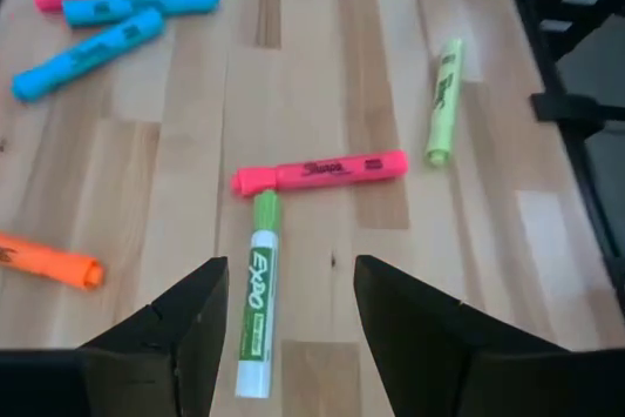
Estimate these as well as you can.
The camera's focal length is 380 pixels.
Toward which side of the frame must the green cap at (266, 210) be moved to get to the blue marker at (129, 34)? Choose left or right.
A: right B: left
B
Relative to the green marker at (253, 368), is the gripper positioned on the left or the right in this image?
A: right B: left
A
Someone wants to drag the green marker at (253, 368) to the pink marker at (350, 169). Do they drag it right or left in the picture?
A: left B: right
B
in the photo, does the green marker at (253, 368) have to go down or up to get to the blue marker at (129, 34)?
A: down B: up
B
